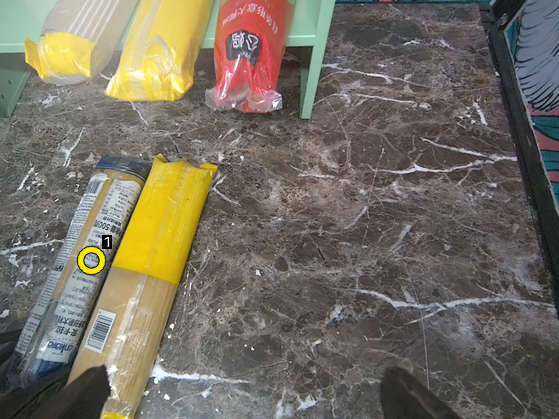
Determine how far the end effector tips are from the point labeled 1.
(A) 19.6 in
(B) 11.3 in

B

